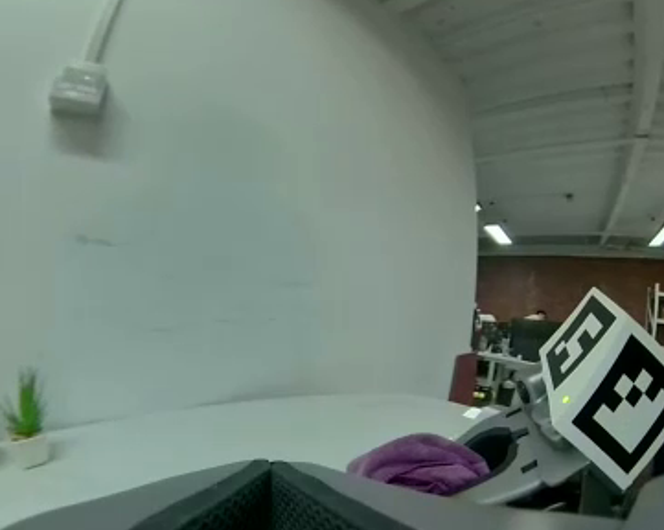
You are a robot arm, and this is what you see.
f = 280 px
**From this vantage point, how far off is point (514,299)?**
4922 mm

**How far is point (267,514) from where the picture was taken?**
75 mm

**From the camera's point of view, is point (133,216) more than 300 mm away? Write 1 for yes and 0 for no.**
1

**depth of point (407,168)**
1111 mm

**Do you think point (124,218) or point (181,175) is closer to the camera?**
Point (124,218)

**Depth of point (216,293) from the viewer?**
511 mm

